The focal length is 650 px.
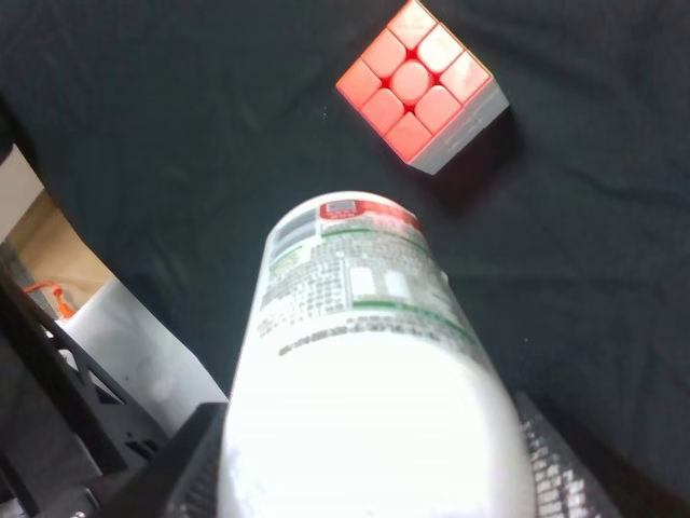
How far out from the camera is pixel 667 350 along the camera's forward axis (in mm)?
330

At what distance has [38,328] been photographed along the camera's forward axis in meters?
0.495

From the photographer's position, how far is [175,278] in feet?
1.421

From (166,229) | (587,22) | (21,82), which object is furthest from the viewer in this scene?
(21,82)

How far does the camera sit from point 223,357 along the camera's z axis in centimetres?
42.5

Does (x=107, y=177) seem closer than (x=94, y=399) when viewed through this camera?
Yes

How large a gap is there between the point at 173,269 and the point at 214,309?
4.0 centimetres

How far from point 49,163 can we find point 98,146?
0.145 feet

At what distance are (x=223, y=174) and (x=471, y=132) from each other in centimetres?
16.2

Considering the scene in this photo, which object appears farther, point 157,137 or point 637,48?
point 157,137

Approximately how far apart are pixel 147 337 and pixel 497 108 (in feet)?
1.346

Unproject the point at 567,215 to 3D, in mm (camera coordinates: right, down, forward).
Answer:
(119, -25, 346)

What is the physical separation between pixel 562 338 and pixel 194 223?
0.238 metres

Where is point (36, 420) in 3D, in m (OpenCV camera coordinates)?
(-0.221, 0.113, 0.474)

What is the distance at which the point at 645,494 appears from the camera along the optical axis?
0.101m

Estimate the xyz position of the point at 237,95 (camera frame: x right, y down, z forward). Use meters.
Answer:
(-0.066, -0.106, 0.411)

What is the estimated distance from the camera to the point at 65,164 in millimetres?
462

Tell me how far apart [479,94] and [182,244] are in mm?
221

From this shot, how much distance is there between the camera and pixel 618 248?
33.8cm

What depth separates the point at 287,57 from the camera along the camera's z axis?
39.8 cm

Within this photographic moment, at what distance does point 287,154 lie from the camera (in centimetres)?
40.1

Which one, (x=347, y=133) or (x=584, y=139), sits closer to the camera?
(x=584, y=139)

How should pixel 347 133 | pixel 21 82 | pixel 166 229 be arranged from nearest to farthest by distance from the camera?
1. pixel 347 133
2. pixel 166 229
3. pixel 21 82
